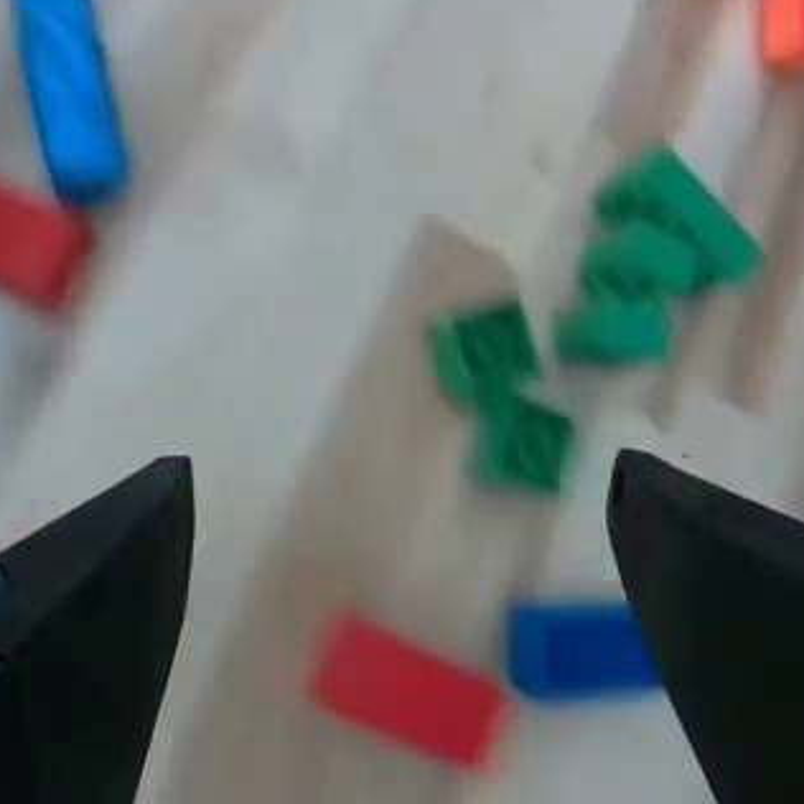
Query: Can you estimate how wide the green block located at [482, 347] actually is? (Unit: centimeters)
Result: approx. 3.6 cm
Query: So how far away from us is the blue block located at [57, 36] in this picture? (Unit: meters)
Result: approx. 0.248 m
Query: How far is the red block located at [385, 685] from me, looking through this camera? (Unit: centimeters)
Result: approx. 26.1 cm
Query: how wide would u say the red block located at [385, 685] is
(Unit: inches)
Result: approx. 1.1 in
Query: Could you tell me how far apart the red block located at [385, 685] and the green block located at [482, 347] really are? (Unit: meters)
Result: approx. 0.119 m
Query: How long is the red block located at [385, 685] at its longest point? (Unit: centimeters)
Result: approx. 6.4 cm
